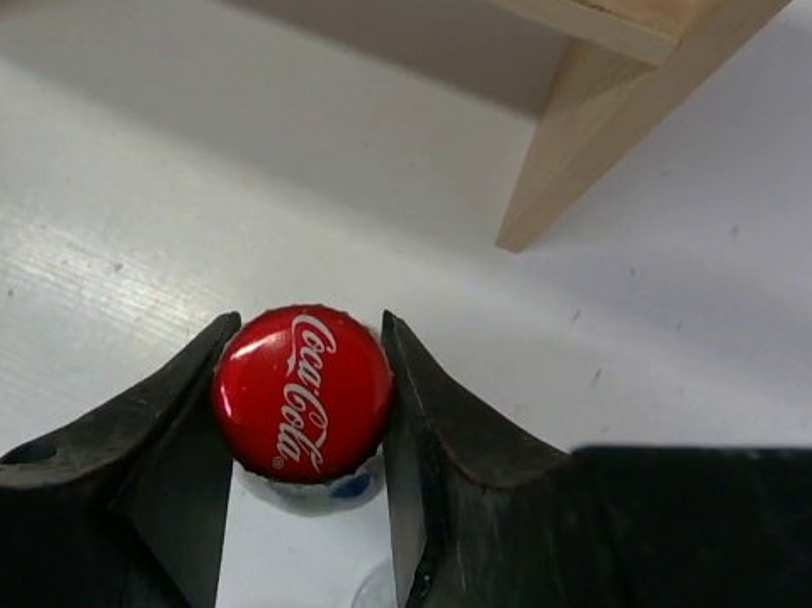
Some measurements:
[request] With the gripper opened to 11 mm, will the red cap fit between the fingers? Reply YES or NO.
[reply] NO
